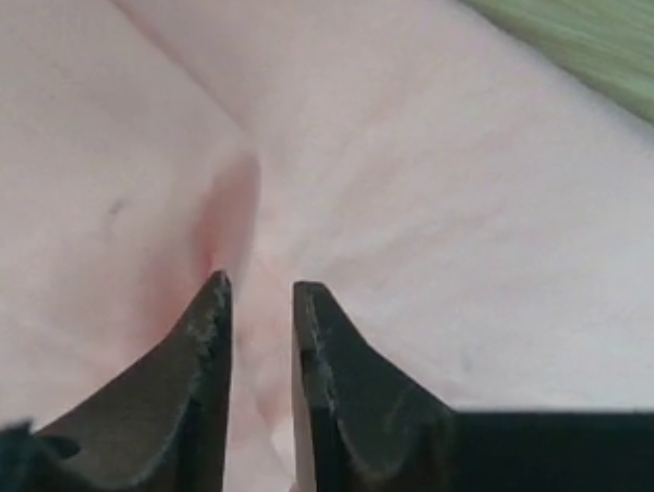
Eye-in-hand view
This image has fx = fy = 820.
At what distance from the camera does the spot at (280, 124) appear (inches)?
About 7.6 inches from the camera.
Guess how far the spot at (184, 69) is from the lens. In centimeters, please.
I'd estimate 18.0 centimeters.
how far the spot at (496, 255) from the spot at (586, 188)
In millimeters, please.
Close to 31 millimeters.
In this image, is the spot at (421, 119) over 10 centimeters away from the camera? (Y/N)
Y
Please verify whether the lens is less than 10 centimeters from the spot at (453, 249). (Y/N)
N
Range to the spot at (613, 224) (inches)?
Maybe 9.5 inches.
